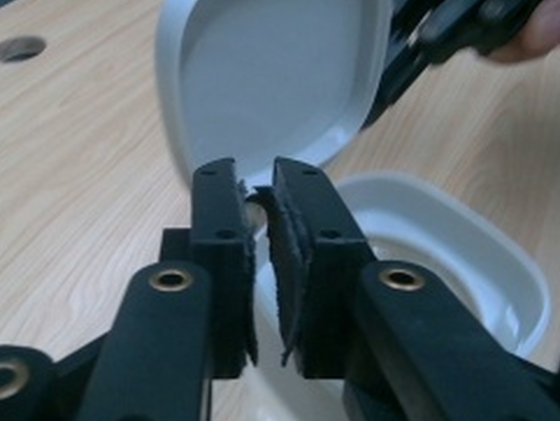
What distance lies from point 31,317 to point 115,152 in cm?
13.4

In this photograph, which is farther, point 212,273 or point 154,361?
point 212,273

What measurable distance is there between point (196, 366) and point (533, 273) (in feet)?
0.87

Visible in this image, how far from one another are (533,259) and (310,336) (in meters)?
0.24

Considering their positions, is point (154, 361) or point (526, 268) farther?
point (526, 268)

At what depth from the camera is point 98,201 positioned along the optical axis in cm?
30.6

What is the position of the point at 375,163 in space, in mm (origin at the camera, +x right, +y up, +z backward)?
(61, 30, -340)

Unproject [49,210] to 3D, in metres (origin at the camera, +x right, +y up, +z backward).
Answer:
(-0.143, 0.000, -0.298)

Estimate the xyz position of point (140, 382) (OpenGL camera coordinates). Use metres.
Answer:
(-0.016, -0.020, -0.056)

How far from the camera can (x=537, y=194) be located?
1.075ft

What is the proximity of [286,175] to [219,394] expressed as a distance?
0.499 feet

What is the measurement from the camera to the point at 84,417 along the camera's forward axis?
0.05 metres

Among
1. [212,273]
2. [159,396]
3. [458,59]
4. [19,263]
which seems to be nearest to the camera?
[159,396]

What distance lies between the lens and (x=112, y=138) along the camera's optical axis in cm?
35.0

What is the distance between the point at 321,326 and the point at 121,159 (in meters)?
0.28

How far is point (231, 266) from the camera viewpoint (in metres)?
0.08

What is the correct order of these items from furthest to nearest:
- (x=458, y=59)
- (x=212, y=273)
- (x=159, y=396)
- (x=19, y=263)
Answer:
(x=458, y=59) > (x=19, y=263) > (x=212, y=273) > (x=159, y=396)

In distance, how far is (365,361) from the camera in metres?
0.08

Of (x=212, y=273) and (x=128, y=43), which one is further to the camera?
(x=128, y=43)

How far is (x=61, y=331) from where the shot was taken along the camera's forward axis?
0.24m

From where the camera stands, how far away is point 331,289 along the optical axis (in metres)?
0.09

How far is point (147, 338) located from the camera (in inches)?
2.47

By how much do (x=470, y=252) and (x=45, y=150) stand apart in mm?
280
